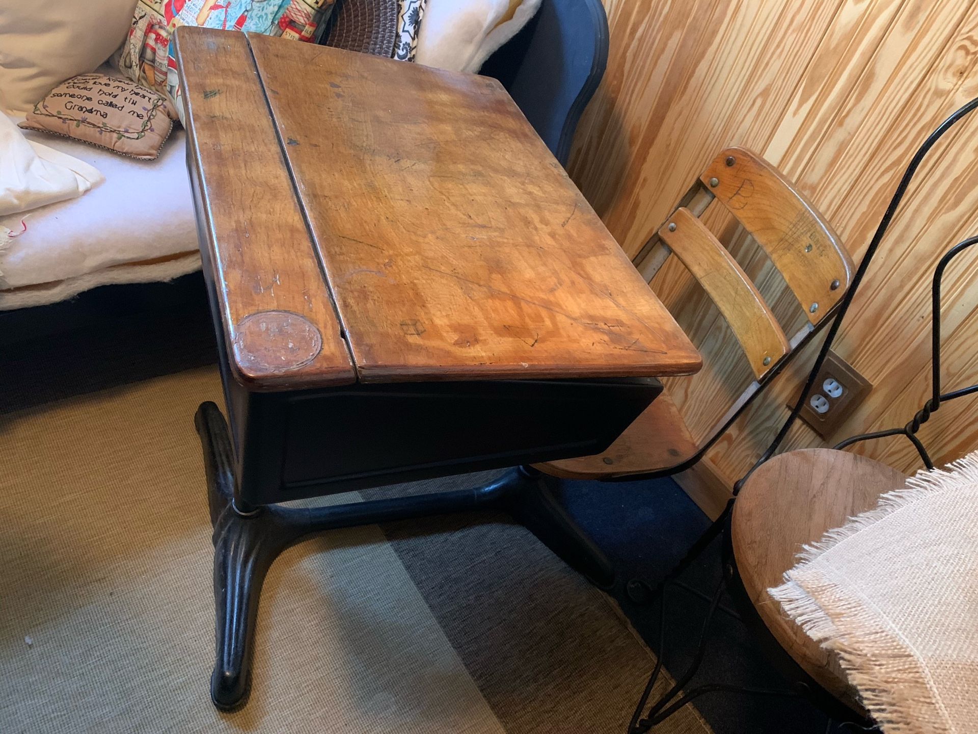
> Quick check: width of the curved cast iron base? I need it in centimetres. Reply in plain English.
In reality, the curved cast iron base is 48.7 cm wide.
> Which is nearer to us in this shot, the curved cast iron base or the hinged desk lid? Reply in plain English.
Of the curved cast iron base and the hinged desk lid, the shallower in depth is the hinged desk lid.
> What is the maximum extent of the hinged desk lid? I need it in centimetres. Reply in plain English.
The real-world length of the hinged desk lid comes to approximately 56.8 cm.
